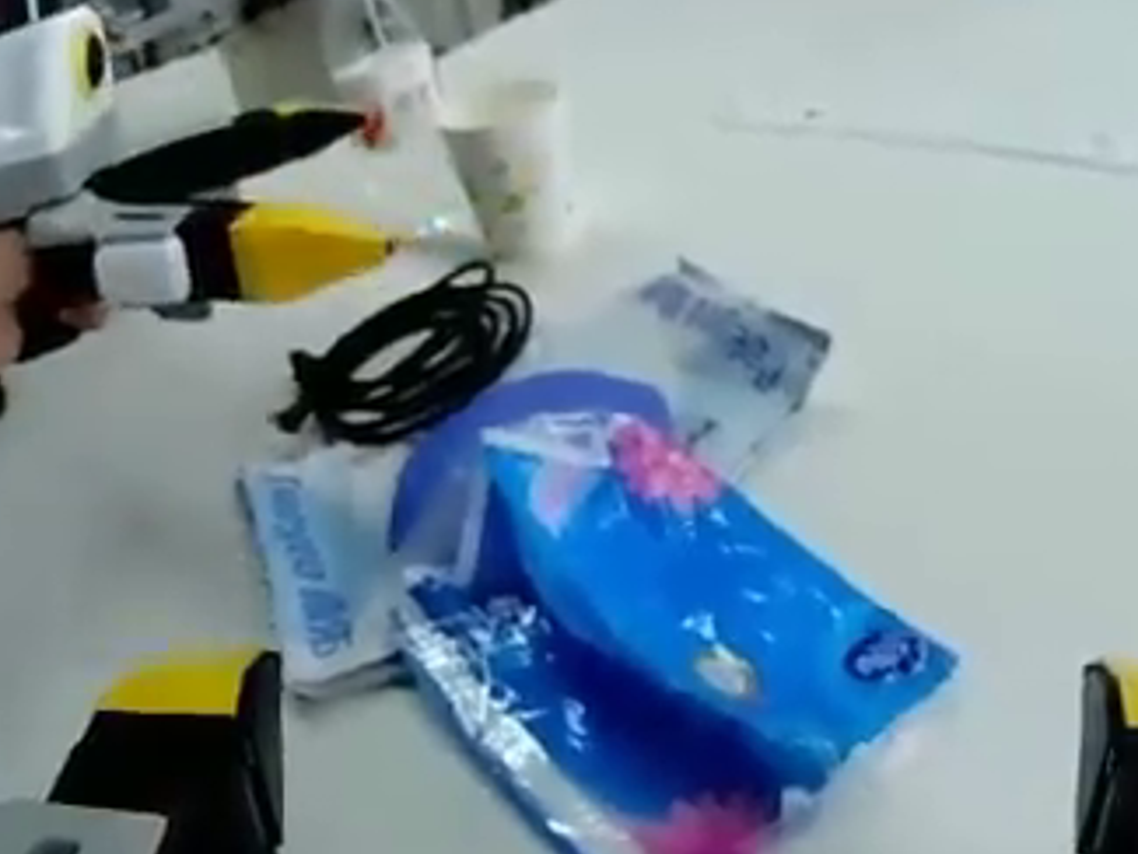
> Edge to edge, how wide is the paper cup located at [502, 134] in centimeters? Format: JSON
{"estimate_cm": 5.9}
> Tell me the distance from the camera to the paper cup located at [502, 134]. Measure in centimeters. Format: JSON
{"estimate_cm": 34.2}
